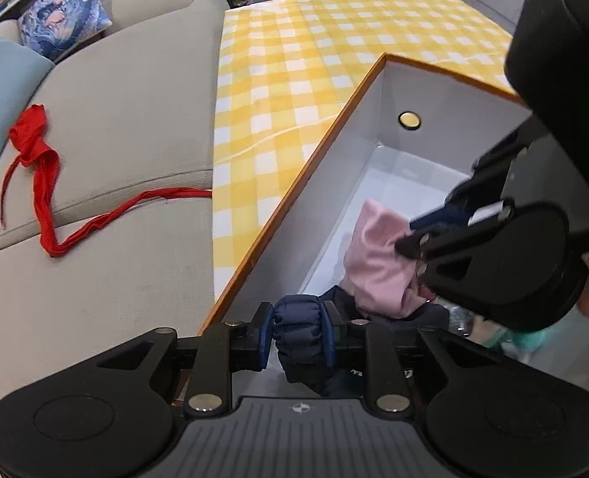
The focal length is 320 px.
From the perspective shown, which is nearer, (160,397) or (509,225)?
(160,397)

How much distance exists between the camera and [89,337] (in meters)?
0.246

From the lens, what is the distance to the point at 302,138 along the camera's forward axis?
0.334 m

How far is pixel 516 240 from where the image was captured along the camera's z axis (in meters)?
0.092

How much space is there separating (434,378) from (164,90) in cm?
50.0

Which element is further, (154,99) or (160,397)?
(154,99)

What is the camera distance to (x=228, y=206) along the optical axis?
308 millimetres

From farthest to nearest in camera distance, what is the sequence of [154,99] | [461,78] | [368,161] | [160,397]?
[154,99] > [368,161] > [461,78] > [160,397]

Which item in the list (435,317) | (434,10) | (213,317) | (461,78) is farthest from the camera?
(434,10)

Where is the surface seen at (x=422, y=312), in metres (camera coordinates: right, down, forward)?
(0.081, 0.047, 0.188)

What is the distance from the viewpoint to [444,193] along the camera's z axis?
280mm

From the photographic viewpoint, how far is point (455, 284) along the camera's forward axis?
10.9 centimetres

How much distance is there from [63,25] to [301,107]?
2.704ft

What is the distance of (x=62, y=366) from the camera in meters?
0.233

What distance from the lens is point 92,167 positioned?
0.352m

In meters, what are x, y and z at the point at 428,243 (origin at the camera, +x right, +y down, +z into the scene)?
(0.067, 0.002, 0.150)

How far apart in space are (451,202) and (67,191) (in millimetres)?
420

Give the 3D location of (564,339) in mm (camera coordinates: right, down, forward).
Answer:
(229, 87, 189)

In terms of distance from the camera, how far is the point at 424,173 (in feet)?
0.960

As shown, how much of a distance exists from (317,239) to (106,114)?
0.404m

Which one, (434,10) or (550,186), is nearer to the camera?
(550,186)

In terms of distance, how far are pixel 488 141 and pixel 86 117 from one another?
0.552 meters

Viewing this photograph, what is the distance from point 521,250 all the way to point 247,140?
310 mm
